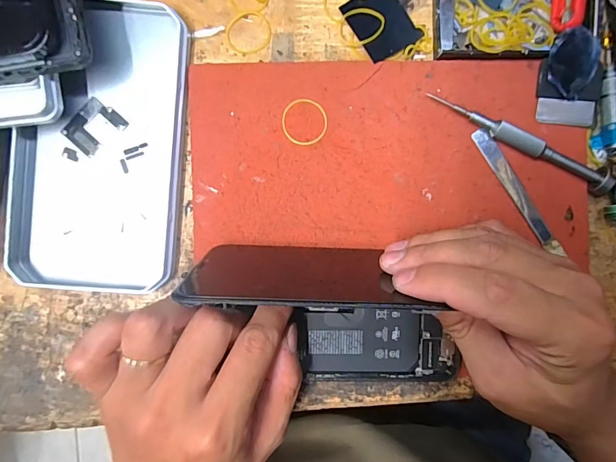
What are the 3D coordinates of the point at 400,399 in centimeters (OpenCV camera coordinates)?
(6.2, 11.1, 26.7)

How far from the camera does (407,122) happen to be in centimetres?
25.7

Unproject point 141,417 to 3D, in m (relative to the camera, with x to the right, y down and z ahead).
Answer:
(-0.076, 0.086, 0.201)

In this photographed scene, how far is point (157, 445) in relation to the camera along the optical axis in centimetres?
20.0

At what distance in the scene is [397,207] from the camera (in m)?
0.26

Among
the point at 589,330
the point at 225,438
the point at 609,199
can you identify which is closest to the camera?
the point at 589,330

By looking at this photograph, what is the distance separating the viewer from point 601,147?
0.815 feet

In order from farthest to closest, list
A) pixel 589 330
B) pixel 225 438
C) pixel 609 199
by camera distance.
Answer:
pixel 609 199, pixel 225 438, pixel 589 330

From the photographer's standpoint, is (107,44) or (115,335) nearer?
(115,335)

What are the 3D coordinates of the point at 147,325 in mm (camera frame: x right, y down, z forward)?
(-73, 43, 200)

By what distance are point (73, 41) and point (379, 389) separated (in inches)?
10.70

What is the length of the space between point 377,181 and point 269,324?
0.361ft

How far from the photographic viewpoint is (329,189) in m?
0.26

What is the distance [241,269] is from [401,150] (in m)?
0.13

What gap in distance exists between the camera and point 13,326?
0.28 metres

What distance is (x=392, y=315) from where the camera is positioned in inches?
10.07

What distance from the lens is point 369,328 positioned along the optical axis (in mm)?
256

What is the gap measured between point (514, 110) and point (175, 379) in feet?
0.82

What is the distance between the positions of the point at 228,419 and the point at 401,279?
105 mm

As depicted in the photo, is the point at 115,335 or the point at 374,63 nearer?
the point at 115,335

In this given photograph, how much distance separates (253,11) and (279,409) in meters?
0.24

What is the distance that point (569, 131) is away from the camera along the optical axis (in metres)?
0.25
